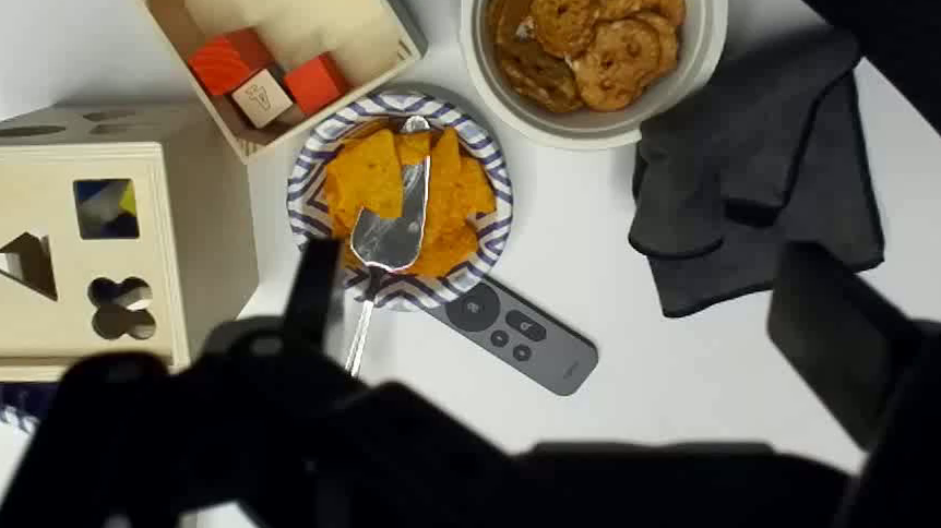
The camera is 539 millimetres above the table.
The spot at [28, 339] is 131 millimetres above the table.
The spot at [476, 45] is 49 millimetres above the table.
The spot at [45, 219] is 128 millimetres above the table.
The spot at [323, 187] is 16 millimetres above the table.
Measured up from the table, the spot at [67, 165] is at 131 millimetres.
